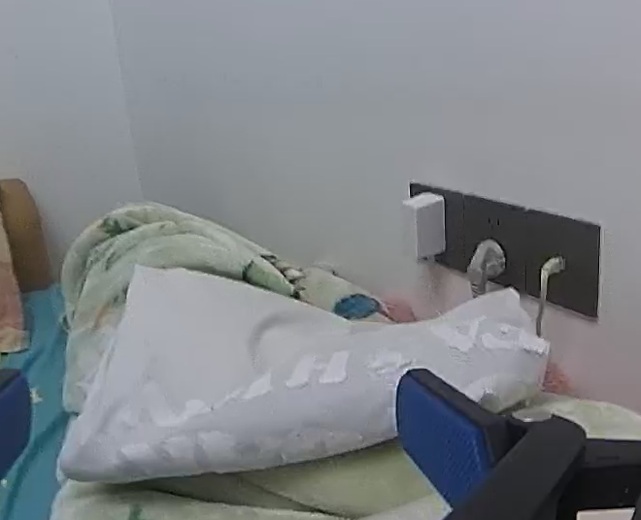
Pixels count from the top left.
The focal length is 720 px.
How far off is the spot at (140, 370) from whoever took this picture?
456 millimeters

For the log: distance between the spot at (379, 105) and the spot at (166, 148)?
694 millimeters

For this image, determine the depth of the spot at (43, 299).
1246 millimeters

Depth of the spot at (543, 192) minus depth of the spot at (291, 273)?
-290 millimeters

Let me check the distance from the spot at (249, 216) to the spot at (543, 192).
618 millimeters

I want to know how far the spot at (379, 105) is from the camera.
799 millimeters

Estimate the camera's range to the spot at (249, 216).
1163 millimeters

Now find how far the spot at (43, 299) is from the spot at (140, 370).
878 millimeters

